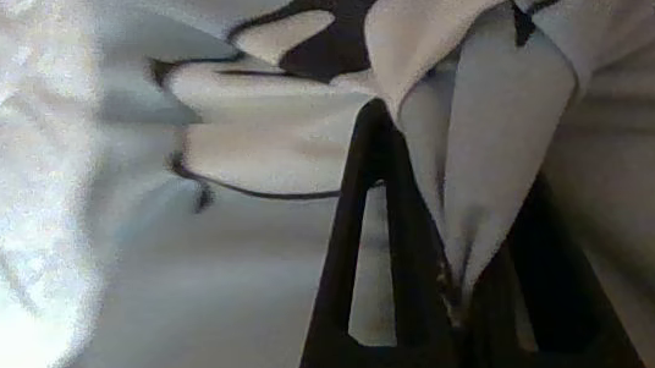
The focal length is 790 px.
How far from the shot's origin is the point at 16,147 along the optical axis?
2.030 feet

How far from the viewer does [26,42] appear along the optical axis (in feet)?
1.957

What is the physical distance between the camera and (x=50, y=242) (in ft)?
1.983

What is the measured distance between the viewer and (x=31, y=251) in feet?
2.050

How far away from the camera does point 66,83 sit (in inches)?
22.64

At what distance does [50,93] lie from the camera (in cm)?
58.9

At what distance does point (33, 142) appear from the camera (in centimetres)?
60.5
